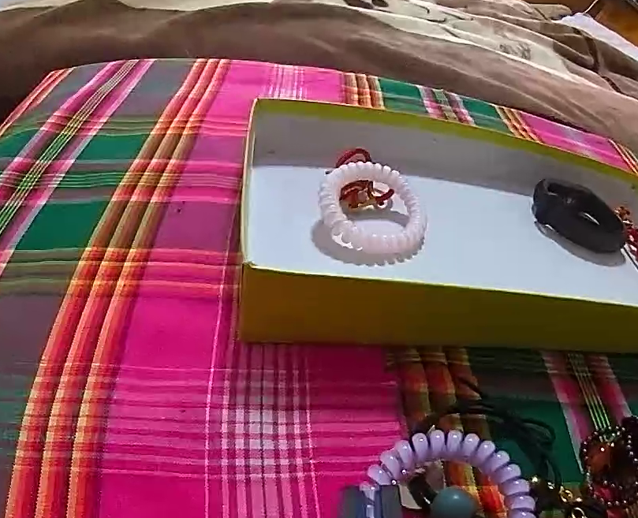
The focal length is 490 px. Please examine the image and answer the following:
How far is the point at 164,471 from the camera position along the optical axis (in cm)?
12.7

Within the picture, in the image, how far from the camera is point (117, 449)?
5.10 inches

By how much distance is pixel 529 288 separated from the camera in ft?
0.712

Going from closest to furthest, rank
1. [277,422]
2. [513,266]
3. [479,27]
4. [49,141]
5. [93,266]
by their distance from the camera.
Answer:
[277,422]
[93,266]
[513,266]
[49,141]
[479,27]

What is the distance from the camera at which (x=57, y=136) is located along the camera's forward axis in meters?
0.271

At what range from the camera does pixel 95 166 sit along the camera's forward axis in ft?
0.817

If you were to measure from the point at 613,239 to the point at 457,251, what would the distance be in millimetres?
111

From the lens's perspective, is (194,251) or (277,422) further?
(194,251)

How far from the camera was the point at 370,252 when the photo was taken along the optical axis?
21.1 centimetres

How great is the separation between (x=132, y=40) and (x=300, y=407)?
0.661 meters

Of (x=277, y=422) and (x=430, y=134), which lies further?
(x=430, y=134)

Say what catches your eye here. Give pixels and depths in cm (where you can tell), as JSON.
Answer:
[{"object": "red cord charm", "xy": [636, 240]}, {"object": "yellow-green box", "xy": [460, 324], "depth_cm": 16.9}, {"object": "pink coil bracelet", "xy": [372, 211]}, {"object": "purple coil bracelet", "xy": [498, 491]}, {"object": "black band", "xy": [575, 218]}, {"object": "dark bead bracelet", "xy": [627, 453]}]

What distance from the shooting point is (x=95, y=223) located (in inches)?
8.27

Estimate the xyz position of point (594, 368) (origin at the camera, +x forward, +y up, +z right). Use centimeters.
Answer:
(18.7, -4.4, 12.2)

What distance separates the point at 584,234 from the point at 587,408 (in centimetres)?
12.1

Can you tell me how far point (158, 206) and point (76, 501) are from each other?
14.5 cm

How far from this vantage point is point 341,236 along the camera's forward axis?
22.0 cm

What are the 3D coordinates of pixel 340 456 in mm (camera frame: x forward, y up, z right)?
(139, -60, 6)
